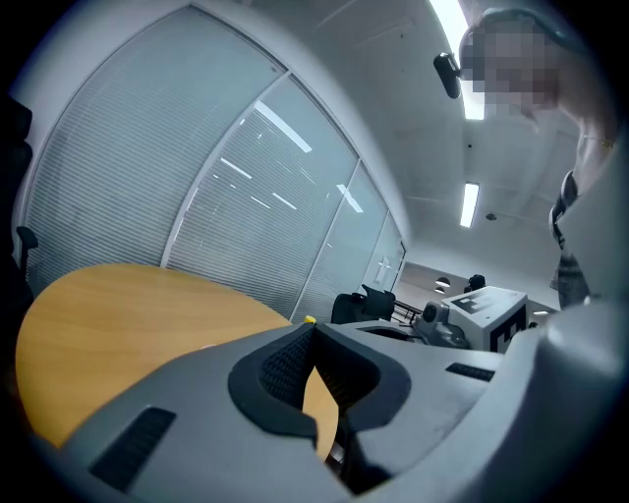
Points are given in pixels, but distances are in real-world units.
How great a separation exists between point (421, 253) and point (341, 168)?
11.042ft

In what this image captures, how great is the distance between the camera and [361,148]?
1.448 m

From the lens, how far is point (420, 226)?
3.557 meters

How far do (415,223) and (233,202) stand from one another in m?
4.173

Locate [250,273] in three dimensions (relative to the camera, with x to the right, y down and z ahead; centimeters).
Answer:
(-45.7, 15.4, 101.7)

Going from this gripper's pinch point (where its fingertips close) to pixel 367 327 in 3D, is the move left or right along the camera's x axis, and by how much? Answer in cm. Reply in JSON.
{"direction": "right", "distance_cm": 5.0}

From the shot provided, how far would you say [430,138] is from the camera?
1578mm

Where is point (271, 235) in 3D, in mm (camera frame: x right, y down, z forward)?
(-307, -126, 1063)

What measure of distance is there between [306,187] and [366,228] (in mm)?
1084

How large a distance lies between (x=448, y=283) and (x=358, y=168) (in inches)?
180.71

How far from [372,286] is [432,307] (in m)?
2.637

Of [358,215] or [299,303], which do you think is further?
[358,215]

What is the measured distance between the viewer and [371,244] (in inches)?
83.16

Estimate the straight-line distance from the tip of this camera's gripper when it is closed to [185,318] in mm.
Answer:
559

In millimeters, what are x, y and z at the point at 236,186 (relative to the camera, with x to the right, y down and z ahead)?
(-478, -412, 817)

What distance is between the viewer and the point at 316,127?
1055 mm

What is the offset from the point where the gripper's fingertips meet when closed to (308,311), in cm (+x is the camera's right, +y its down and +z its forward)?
(-6.6, 58.5, 141.3)

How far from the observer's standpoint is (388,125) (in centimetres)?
169.1

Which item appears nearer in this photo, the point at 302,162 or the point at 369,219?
the point at 302,162

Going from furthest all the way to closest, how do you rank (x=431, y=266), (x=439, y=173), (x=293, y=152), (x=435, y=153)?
(x=431, y=266) > (x=439, y=173) > (x=435, y=153) > (x=293, y=152)

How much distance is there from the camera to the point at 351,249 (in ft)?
5.793

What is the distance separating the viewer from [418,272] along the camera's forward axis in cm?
403.7

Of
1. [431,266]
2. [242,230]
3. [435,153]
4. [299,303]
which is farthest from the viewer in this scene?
[431,266]

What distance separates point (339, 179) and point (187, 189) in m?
1.263

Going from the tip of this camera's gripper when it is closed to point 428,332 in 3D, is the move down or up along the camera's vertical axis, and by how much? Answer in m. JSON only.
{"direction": "down", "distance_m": 0.030}

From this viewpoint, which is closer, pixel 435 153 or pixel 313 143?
pixel 313 143

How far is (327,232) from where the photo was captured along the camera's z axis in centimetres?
143.1
